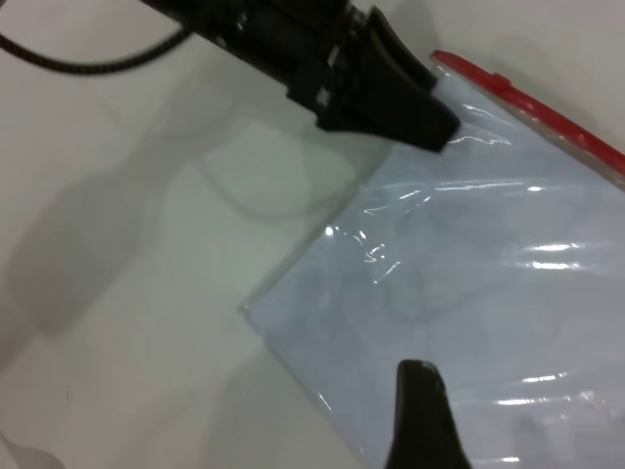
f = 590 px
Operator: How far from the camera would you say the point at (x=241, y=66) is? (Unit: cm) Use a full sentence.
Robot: The point at (x=241, y=66) appears at a camera distance of 48.2 centimetres.
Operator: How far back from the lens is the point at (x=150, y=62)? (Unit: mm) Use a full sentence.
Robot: From where the picture was taken, the point at (x=150, y=62) is about 525 millimetres away.
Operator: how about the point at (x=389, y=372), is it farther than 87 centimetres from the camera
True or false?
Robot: false
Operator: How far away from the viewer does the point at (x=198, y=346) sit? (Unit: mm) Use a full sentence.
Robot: The point at (x=198, y=346) is at a depth of 418 millimetres.
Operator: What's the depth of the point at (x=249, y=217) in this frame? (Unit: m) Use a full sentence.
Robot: In camera coordinates, the point at (x=249, y=217) has a depth of 0.434 metres.
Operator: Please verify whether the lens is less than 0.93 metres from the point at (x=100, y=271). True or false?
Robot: true
